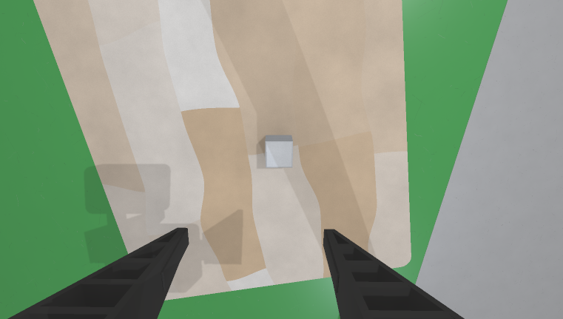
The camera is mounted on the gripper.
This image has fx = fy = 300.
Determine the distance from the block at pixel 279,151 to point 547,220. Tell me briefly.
About 1.310 m.

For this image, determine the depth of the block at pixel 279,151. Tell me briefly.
Estimated at 0.269 m.

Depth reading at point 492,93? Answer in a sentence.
The camera is 0.957 m from point 492,93.

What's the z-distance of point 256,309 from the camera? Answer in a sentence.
I'd say 0.360 m.

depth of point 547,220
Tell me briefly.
About 1.113 m.

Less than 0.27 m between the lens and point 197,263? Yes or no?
no

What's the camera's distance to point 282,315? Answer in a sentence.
The depth is 0.364 m.

